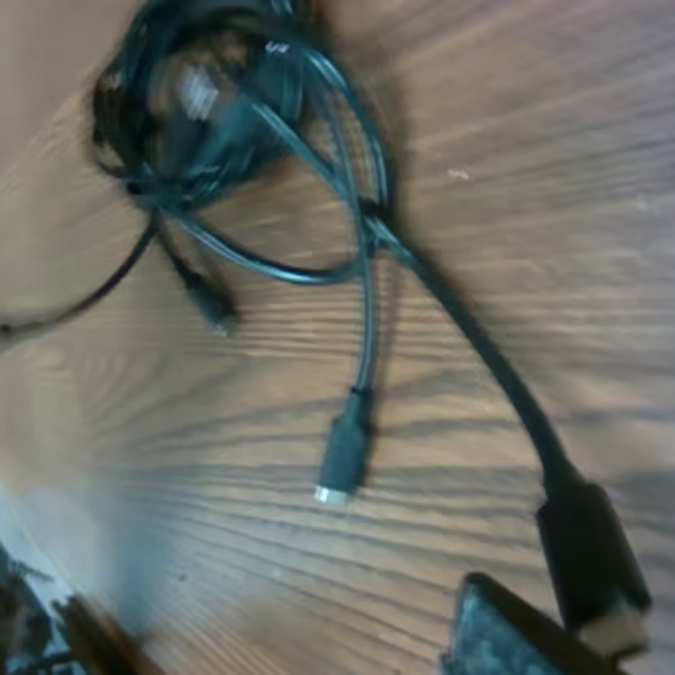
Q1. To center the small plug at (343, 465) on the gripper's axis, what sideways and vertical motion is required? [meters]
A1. 0.030 meters right and 0.039 meters down

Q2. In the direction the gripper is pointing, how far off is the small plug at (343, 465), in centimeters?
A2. 9.6 centimeters

